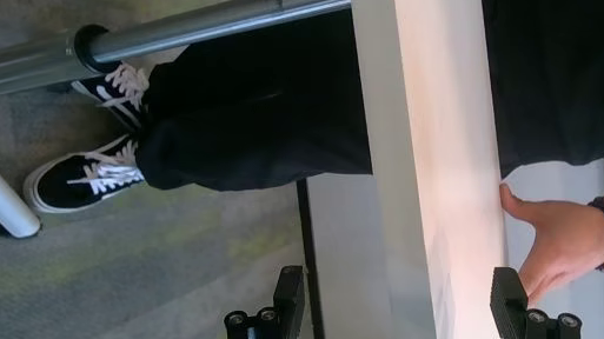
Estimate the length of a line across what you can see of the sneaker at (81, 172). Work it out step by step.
Physical size: about 10.1 cm
Endpoints: (75, 153), (92, 205)
Size in pixels = sqrt((92 - 75)^2 + (205 - 153)^2) = 55 px
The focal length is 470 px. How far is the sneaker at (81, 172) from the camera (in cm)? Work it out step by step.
Distance from the camera = focal length * physical size / size in pixels = 470 * 10.1 / 55 = 86.3 cm
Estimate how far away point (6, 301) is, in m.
0.755
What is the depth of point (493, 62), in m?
0.568
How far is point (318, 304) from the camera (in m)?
1.659
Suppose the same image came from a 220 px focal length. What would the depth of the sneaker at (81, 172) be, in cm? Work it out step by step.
Distance from the camera = focal length * physical size / size in pixels = 220 * 10.1 / 55 = 40.4 cm
